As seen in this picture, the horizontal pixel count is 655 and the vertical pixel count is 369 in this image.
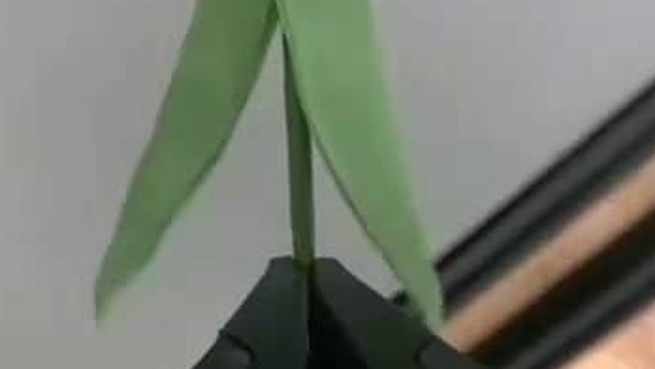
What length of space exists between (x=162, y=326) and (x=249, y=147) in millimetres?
76

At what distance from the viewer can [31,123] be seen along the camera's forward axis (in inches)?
7.21

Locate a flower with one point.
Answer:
(294, 121)

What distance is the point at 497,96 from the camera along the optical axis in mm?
203

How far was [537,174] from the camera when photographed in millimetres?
215

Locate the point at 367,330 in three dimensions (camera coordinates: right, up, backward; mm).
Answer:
(5, -19, -79)

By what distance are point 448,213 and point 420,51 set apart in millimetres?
57

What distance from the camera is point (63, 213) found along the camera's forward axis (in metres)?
0.195

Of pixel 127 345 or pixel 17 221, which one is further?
pixel 127 345

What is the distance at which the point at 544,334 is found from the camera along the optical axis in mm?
237

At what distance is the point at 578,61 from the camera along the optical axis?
7.99 inches

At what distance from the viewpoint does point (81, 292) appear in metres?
0.209

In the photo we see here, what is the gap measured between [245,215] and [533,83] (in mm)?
103

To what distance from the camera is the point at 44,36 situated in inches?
6.92

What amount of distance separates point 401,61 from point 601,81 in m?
0.066

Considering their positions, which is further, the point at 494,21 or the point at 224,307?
the point at 224,307

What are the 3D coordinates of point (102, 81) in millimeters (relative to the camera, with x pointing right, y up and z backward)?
(-71, 32, -183)

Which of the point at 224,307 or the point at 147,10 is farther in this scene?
the point at 224,307
